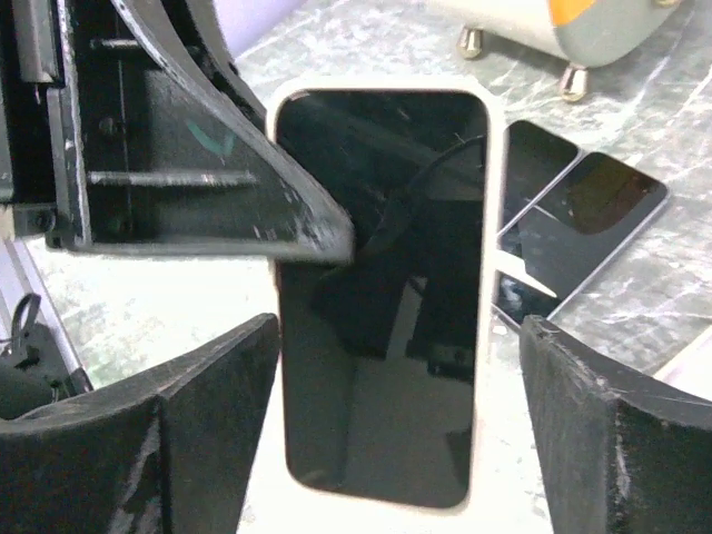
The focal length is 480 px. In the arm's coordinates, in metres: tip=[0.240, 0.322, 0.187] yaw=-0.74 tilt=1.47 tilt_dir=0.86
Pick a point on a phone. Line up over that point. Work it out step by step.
Phone: pixel (595, 203)
Spot straight below the gripper: (413, 341)
Error right in the image ≈ 0.087 m
Error up in the image ≈ 0.163 m
Image right, in the arm's axes = (cos(yaw), sin(yaw)) = (cos(-0.74), sin(-0.74)) = (0.738, -0.674)
Image up, in the arm's axes = (-sin(yaw), cos(yaw)) = (0.674, 0.738)
Move = error right × image right + error up × image up = 0.087 × (0.738, -0.674) + 0.163 × (0.674, 0.738) = (0.174, 0.062) m
Goal = tip + move = (0.240, 0.322) + (0.174, 0.062) = (0.414, 0.384) m
Distance to move = √(0.174² + 0.062²) = 0.185 m
Lined up to begin with (within 0.02 m)? 0.185 ≥ 0.02, so no
